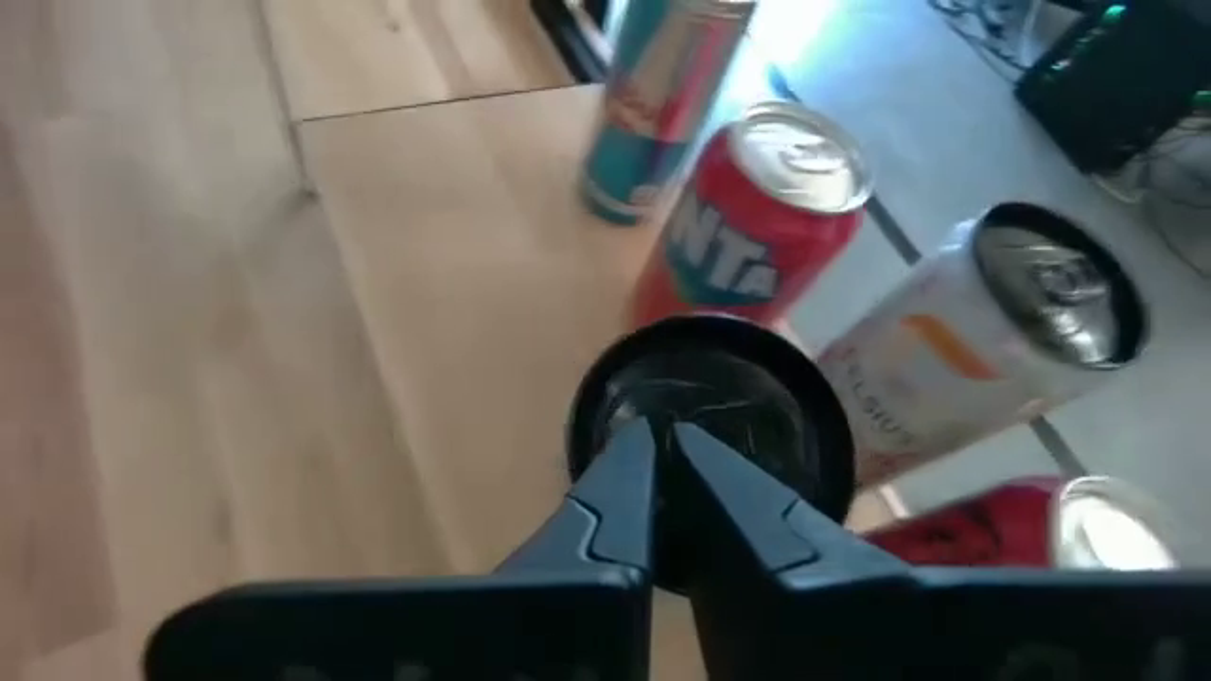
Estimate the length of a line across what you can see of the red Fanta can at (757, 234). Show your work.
True size ≈ 5.8 cm
Endpoints: (682, 197), (824, 268)
Apparent size = √((824 − 682)² + (268 − 197)²) = 159 px
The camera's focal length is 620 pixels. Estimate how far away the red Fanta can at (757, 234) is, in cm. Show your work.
Distance from the camera = focal length × true size / apparent size = 620 × 5.8 / 159 = 22.6 cm
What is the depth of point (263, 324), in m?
0.296
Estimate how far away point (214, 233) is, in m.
0.311
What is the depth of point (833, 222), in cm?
20.4
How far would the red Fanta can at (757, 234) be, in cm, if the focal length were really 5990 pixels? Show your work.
Distance from the camera = focal length × true size / apparent size = 5990 × 5.8 / 159 = 218.5 cm
